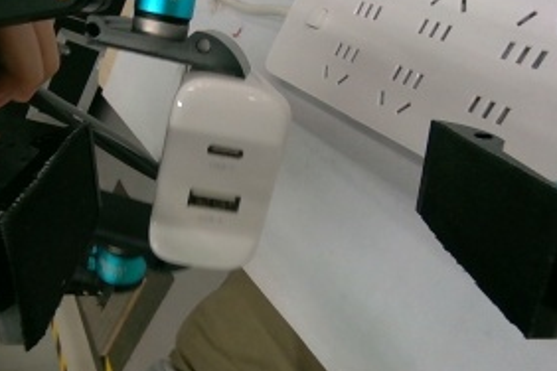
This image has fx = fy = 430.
Q1. Need depth of the charger from the camera. Reply in plain English.
A1. The camera is 0.112m from the charger.

Q2. What's the span of the charger along its longest direction? Reply in plain English.
A2. Roughly 0.053m at its longest.

Q3. need width of the charger
Reply in plain English.
A3. roughly 0.031m

